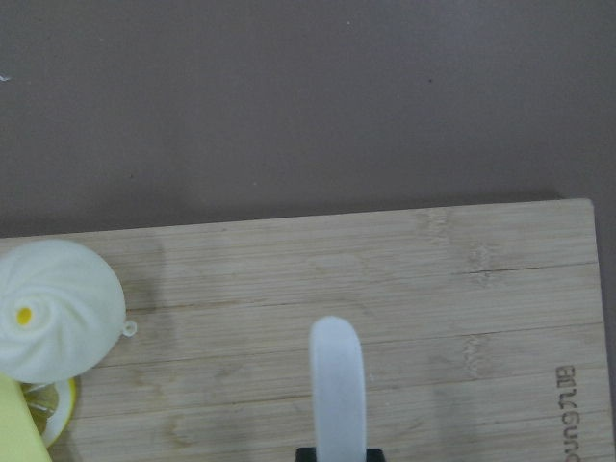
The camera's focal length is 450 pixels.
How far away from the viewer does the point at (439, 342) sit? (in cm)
~22.2 cm
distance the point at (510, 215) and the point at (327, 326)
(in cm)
~12.9 cm
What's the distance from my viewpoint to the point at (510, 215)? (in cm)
~22.7 cm
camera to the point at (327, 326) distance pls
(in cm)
~15.2 cm
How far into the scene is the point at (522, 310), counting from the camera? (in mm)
~225 mm
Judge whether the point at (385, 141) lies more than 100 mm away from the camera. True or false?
True
